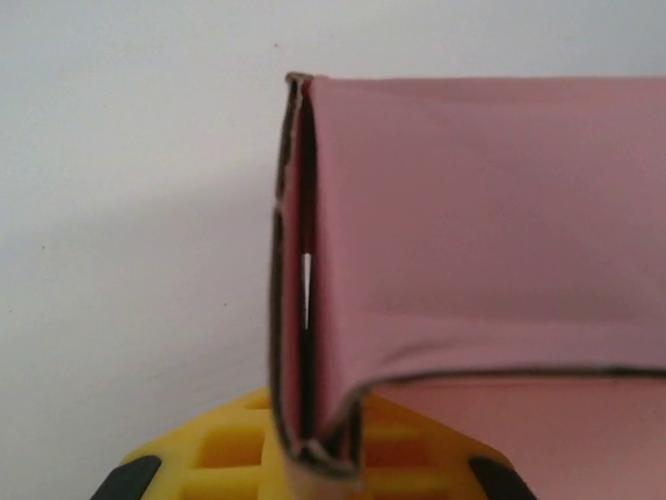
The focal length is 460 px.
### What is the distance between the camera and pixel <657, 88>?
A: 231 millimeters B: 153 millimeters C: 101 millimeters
A: 231 millimeters

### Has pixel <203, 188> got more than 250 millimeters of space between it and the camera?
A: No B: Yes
A: No

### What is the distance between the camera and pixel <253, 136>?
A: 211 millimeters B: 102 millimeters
A: 211 millimeters

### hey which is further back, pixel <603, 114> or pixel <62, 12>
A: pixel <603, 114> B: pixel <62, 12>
B: pixel <62, 12>

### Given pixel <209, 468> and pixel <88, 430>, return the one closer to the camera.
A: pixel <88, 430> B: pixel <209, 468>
B: pixel <209, 468>

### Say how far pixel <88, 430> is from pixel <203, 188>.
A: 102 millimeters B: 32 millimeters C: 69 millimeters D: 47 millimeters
A: 102 millimeters

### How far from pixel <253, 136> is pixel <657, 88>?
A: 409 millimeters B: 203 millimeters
B: 203 millimeters

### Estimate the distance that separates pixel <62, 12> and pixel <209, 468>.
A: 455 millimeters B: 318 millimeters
B: 318 millimeters

